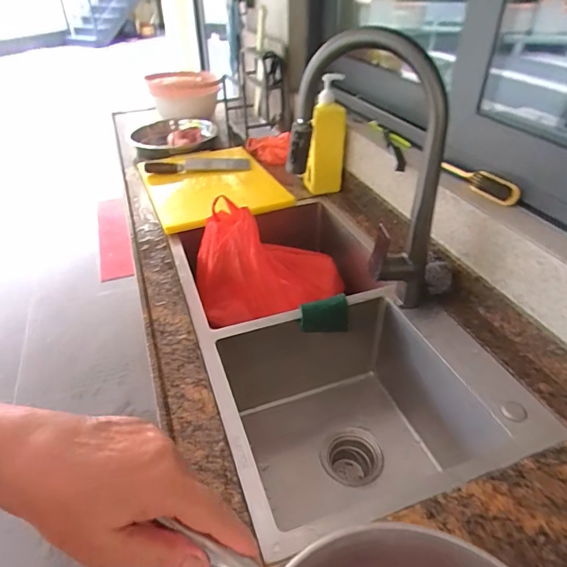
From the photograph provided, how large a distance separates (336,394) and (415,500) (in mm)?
388

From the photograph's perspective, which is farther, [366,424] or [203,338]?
[366,424]

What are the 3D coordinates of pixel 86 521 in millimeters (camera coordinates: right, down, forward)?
(-113, 136, 248)

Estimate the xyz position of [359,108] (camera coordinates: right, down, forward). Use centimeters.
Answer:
(30.5, -70.5, 173.6)

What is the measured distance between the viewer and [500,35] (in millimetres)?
773

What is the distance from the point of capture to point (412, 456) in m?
0.80

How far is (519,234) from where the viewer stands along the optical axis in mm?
694

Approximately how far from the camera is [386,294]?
89.8 cm

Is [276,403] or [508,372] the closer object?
[508,372]

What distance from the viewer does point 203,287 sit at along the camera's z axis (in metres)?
1.02

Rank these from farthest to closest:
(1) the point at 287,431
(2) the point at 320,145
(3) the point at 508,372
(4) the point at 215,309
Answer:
(2) the point at 320,145 → (4) the point at 215,309 → (1) the point at 287,431 → (3) the point at 508,372

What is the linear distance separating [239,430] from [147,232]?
72.4cm

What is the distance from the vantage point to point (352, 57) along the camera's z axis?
6.138ft

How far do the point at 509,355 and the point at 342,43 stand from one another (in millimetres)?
638

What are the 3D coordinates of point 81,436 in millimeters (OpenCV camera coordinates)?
(-131, 99, 279)

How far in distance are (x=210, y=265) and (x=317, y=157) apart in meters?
0.66

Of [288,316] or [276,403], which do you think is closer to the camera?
[288,316]

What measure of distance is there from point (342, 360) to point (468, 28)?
0.68 meters

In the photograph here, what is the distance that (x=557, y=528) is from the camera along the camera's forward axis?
18.85 inches

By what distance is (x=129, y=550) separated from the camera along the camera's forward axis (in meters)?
0.26

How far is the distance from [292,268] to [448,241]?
1.230 feet

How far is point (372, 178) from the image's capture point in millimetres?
1189

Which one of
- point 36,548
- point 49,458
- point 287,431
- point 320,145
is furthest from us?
point 320,145
